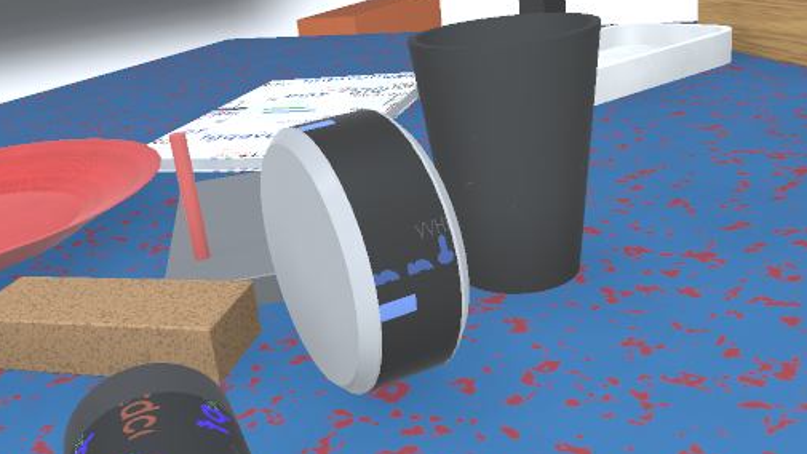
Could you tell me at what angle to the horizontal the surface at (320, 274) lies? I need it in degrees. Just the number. 90
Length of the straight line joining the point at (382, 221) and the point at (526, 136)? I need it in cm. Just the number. 8.5
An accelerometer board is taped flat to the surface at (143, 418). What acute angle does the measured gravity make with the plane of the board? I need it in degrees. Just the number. 90
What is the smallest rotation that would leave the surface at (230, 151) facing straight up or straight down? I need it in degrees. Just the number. 2
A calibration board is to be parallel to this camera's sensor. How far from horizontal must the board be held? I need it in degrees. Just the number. 68
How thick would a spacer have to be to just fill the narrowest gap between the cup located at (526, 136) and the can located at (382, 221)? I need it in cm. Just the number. 3.3
